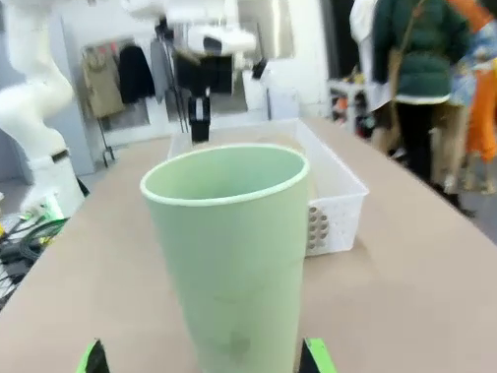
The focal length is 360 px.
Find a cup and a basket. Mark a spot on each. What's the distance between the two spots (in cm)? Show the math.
Cup: pixel (227, 205), depth ≈ 14.0 cm
Basket: pixel (334, 217), depth ≈ 33.8 cm
Difference across the image ≈ 12.2 cm
Depth difference = 33.8 - 14.0 = 19.8 cm
Straight-line distance = sqrt(difference across the image^2 + depth difference^2) = sqrt(12.2^2 + 19.8^2) = 23.3 cm
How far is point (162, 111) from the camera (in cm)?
391.0
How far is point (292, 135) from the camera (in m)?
0.57
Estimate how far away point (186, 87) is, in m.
0.48
